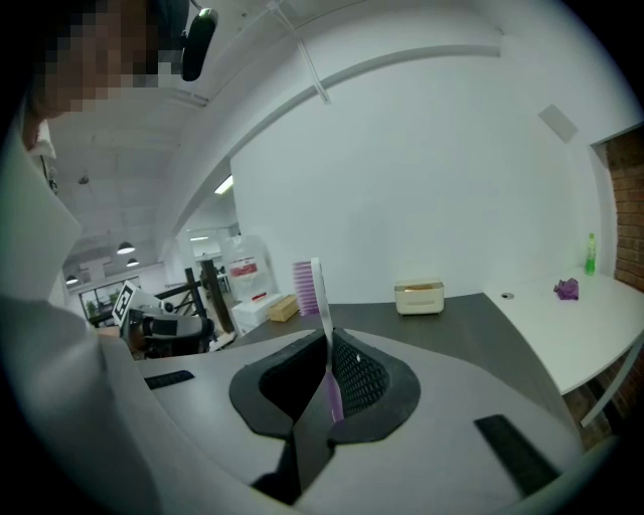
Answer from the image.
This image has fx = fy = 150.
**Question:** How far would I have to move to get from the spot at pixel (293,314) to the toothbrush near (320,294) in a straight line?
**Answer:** 81.6 centimeters.

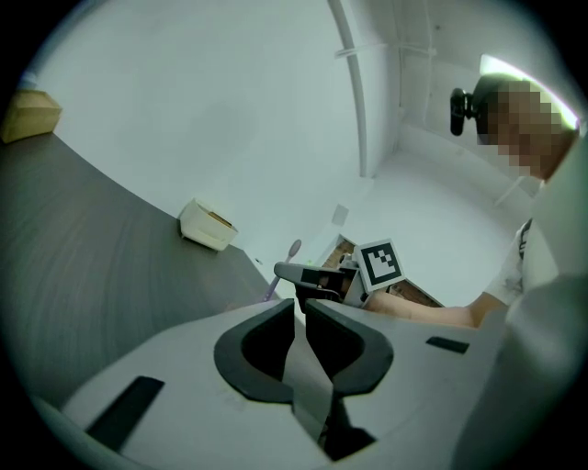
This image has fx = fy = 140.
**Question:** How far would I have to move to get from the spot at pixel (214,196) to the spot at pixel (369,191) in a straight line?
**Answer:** 158.4 centimeters.

